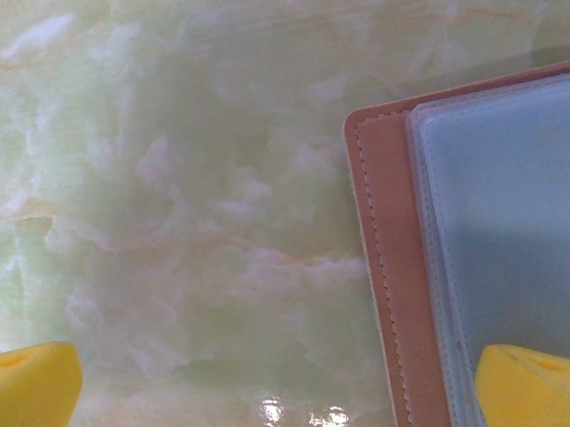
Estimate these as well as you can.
> Which one is closer to the lens, pixel (482, 35) or pixel (88, 69), in this image?
Pixel (482, 35) is the nearer one.
> Depth of pixel (425, 89) from the viewer?
Somewhere near 10.5 centimeters.
> What's the camera depth reading for pixel (107, 185)?
I'd say 12.5 centimeters.
> I want to know how far pixel (220, 356) is from the camera.
11.7 centimeters or so.
> Which is more close to camera, pixel (276, 33) or pixel (1, 123)?
Pixel (276, 33) is closer to the camera.
